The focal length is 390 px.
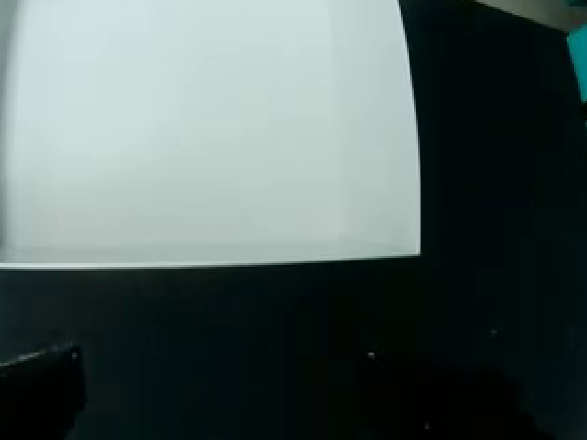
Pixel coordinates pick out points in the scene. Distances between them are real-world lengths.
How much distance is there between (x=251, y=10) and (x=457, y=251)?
317 millimetres

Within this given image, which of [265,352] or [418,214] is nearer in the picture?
[418,214]

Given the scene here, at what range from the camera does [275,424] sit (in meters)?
0.35

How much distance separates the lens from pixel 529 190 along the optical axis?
40.6 cm

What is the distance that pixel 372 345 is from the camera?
14.49 inches

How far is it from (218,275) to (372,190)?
0.500ft

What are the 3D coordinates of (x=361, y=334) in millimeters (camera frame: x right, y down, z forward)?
(69, 110, 365)

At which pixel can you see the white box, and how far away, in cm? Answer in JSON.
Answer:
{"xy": [153, 98], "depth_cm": 32.0}

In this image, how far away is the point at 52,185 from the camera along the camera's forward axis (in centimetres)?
30.3

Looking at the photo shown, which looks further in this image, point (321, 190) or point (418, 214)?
point (321, 190)

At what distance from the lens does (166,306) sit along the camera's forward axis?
328 mm

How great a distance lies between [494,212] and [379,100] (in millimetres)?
223

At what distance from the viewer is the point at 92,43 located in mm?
306

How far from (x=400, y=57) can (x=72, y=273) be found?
31.9cm

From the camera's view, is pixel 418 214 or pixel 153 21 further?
pixel 153 21

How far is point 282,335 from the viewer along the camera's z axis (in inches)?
13.77

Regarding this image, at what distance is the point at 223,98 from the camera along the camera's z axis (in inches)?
13.09

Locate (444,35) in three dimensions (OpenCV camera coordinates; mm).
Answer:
(178, -202, 382)
